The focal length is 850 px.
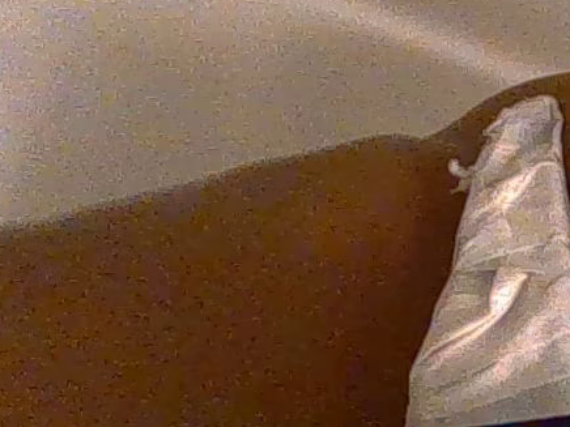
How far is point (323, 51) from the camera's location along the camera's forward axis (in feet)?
1.632

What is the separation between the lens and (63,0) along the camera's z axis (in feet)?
1.463

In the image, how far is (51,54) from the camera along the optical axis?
0.429m

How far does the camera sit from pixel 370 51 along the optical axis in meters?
0.513

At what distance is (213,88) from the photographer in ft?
1.492

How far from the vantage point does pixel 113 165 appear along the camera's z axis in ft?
1.346

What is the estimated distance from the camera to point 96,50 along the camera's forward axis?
44.0 cm

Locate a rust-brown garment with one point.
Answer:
(181, 370)

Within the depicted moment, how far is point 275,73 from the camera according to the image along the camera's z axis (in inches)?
18.73
